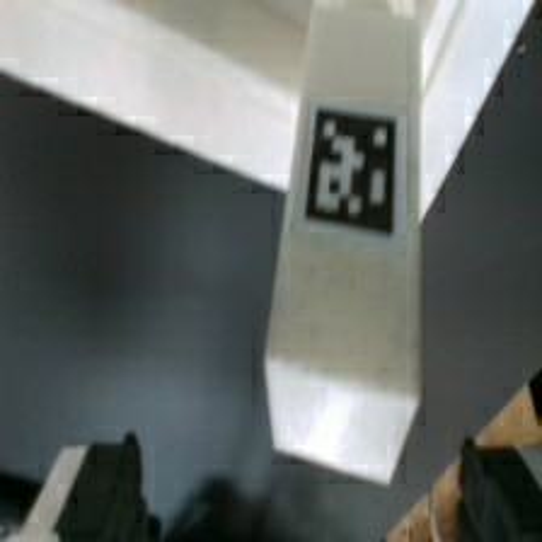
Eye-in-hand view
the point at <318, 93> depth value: 10.0 centimetres
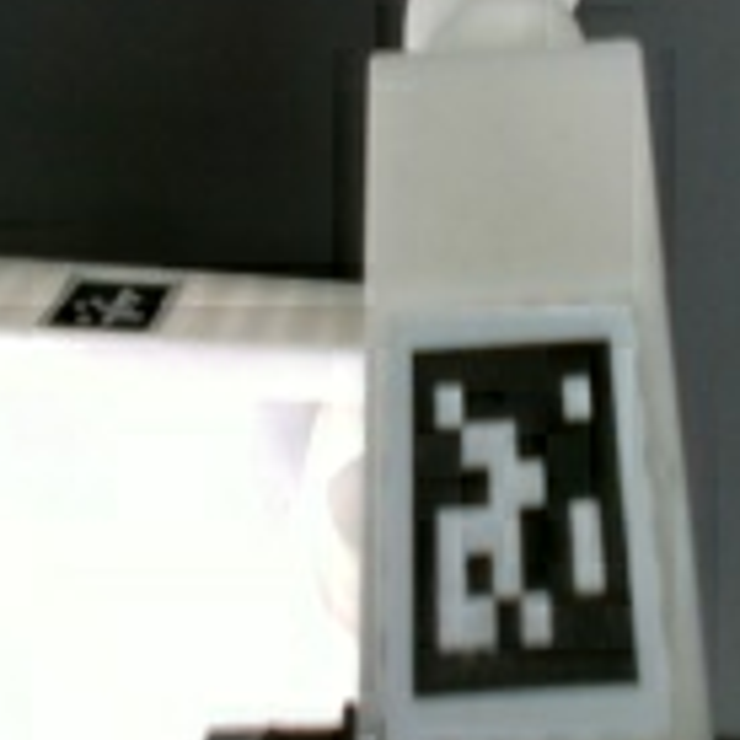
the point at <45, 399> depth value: 20.8 centimetres
